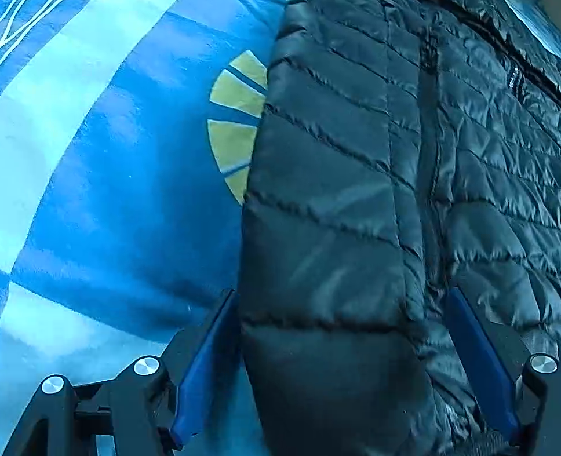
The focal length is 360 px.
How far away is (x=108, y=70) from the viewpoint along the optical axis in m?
0.132

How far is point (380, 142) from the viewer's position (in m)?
0.154

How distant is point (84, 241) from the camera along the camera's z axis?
0.105 metres

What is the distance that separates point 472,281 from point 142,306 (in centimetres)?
12.8

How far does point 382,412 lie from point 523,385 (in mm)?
44

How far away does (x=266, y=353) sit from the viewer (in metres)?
0.099

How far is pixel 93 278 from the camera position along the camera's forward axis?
0.333ft

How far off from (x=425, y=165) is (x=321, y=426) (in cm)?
13.3

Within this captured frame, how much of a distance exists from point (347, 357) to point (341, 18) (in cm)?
19.3

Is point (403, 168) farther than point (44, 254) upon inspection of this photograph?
Yes

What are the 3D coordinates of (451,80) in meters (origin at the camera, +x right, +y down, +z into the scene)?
(0.114, -0.101, 0.206)

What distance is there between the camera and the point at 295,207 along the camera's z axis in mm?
123

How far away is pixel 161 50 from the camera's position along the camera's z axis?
0.147 meters

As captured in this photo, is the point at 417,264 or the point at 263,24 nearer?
the point at 417,264

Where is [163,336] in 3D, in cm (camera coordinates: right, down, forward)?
(-3.8, 3.4, 10.4)

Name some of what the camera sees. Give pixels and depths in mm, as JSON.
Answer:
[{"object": "black quilted puffer jacket", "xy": [435, 163], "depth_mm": 168}, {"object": "blue patterned bedspread", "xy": [52, 106], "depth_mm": 116}]

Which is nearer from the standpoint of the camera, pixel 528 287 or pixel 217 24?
pixel 528 287

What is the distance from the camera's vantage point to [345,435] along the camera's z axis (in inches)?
3.44
